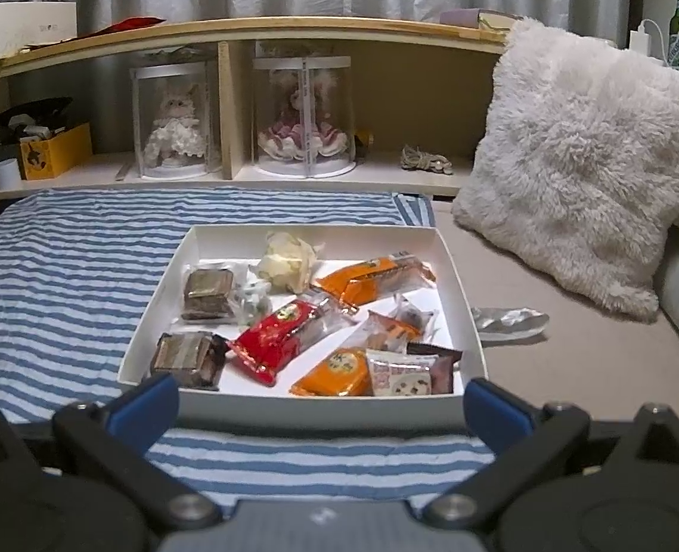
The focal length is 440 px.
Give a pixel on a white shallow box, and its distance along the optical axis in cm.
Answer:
(324,406), 34.0 cm

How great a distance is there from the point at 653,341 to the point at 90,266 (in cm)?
77.3

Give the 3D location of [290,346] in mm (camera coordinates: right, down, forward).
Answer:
(-47, 68, 425)

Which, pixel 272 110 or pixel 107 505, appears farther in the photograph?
pixel 272 110

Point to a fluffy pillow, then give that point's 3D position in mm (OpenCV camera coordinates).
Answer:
(582, 159), at (318, -151, 503)

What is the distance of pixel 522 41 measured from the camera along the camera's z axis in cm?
58.1

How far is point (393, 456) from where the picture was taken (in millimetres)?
333

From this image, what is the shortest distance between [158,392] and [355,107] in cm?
91.7

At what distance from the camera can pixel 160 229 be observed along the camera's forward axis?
2.024ft

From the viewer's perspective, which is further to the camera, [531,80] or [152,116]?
[152,116]

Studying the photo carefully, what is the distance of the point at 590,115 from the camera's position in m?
0.49

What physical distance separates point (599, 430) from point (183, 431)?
34.3cm

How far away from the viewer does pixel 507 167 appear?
597 mm

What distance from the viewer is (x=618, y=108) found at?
1.537 ft

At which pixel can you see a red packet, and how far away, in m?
(284, 334), 0.422 m

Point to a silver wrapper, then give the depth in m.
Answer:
[510,320], 0.494 m

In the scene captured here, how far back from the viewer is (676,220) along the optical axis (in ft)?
1.59

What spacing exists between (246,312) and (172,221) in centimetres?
25.8

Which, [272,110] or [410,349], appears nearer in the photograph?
[410,349]

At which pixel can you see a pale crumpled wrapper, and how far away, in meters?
(286, 260), 0.501 meters

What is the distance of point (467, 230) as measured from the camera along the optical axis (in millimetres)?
697

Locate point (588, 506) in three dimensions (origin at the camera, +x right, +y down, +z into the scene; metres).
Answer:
(0.037, 0.034, 0.052)
